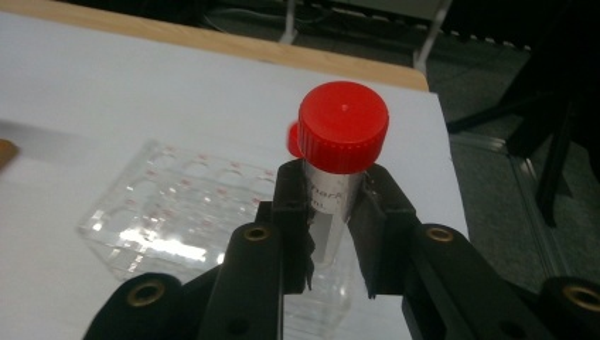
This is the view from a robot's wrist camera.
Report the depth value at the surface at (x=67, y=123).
31.6 centimetres.
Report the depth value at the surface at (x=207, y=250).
17.2 centimetres.
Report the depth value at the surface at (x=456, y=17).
185.5 centimetres.
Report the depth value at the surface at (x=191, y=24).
166.3 centimetres.
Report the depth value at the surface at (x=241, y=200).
19.4 centimetres.
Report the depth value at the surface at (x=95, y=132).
31.3 centimetres.
